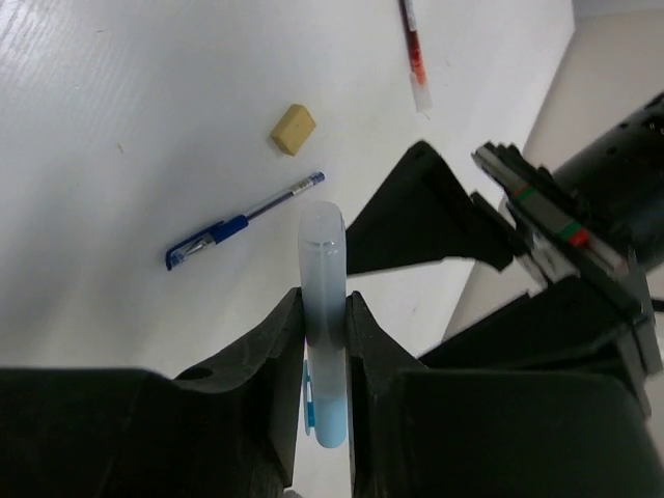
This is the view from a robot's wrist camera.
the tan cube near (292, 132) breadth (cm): 2.4
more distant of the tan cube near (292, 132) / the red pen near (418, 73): red pen
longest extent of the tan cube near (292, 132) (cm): 3.6
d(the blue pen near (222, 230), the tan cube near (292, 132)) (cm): 8.9
